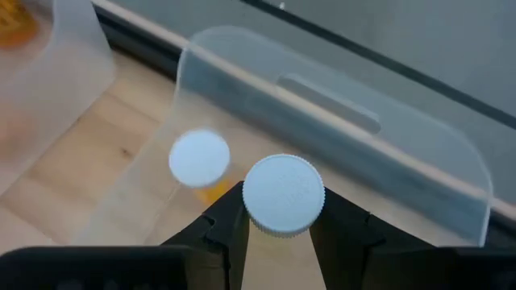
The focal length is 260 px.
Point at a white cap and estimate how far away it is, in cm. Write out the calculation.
Pixel: (284, 188)
Edge pixels: (266, 157), (302, 231)
Size in pixels = sqrt((302 - 266)^2 + (231 - 157)^2) = 82 px
Physical size: about 2.6 cm
Depth = focal length * physical size / size in pixels = 260 * 2.6 / 82 = 8.2 cm
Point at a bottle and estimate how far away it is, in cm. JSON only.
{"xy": [18, 24], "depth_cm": 20.0}
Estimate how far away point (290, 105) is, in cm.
16.1
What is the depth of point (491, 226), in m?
0.17
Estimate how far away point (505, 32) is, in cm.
30.0
